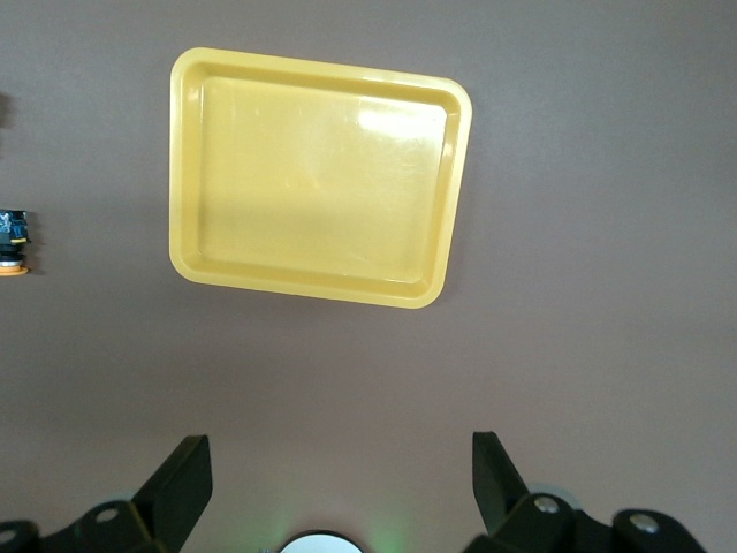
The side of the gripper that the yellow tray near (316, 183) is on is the left.
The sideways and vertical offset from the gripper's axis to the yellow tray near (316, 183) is 5.1 centimetres to the left and 12.9 centimetres up.
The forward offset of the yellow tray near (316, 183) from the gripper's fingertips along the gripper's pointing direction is 38.5 centimetres.
